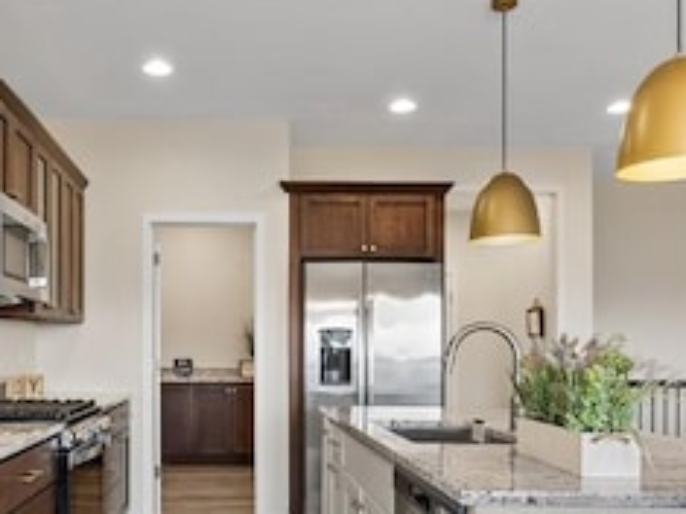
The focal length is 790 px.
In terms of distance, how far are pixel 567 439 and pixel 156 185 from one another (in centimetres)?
384

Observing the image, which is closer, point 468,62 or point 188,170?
point 468,62

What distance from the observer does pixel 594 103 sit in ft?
17.2

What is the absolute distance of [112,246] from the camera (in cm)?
520

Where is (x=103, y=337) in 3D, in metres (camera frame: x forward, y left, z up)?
(5.08, 1.63, -0.54)

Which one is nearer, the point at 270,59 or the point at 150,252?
the point at 270,59

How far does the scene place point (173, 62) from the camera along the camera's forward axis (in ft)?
13.7

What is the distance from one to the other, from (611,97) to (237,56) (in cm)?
235

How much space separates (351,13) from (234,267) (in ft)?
18.2

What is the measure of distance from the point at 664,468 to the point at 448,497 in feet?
2.14

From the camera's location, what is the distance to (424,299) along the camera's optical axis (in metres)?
5.32

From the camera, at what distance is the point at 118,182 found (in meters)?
5.25

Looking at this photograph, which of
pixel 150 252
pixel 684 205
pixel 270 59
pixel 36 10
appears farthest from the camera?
pixel 684 205

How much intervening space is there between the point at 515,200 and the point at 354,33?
1214mm

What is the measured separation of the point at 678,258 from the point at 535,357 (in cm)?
629

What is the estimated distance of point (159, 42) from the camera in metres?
3.90

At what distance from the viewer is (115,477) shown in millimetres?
4119

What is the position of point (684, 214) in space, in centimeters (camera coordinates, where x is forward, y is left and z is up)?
(824, -321, 35)

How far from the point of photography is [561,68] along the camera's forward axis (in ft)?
15.0

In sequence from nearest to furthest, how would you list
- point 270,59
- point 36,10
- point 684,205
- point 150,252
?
point 36,10 < point 270,59 < point 150,252 < point 684,205

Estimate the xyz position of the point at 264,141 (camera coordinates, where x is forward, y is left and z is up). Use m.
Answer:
(5.38, 0.57, 0.75)

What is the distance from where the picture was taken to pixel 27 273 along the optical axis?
3.49 m

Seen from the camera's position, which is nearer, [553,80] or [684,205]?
[553,80]
